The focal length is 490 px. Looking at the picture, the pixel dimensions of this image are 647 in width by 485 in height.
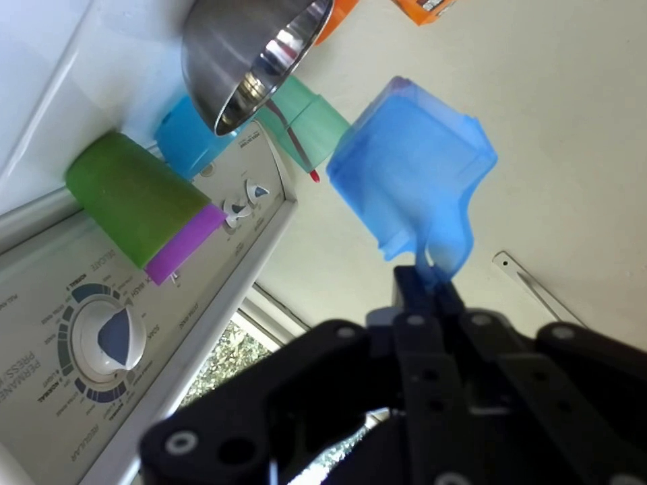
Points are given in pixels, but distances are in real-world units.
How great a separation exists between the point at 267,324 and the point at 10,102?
84.6 cm

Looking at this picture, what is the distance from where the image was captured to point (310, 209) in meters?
0.95

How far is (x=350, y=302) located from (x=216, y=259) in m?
0.48

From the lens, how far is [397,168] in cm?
15.8

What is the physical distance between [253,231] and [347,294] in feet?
1.17

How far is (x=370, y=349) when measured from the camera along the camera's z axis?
122mm

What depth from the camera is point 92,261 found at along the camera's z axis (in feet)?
1.28

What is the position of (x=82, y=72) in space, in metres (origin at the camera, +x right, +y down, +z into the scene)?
(-0.129, -0.091, 0.266)

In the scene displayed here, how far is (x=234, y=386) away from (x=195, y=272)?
0.45 meters

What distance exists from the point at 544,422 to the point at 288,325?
3.193ft

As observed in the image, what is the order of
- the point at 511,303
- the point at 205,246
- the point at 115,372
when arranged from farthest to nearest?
the point at 511,303 > the point at 205,246 > the point at 115,372

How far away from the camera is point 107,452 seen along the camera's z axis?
1.180 feet

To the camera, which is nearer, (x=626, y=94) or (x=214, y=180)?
(x=214, y=180)

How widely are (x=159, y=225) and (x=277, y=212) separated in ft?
1.55

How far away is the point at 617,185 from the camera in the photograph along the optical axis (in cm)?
85.4

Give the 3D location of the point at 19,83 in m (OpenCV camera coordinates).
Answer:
(-0.138, -0.072, 0.227)

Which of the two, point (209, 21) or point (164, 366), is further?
point (164, 366)

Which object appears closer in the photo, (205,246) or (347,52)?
(205,246)

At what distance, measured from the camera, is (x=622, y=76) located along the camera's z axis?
787 millimetres

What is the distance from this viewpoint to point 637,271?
90.9 centimetres

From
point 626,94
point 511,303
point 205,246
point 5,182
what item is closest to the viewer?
point 5,182

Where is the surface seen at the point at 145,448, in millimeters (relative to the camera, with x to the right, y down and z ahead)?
(-30, 34, 82)

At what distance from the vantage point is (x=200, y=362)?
482 millimetres
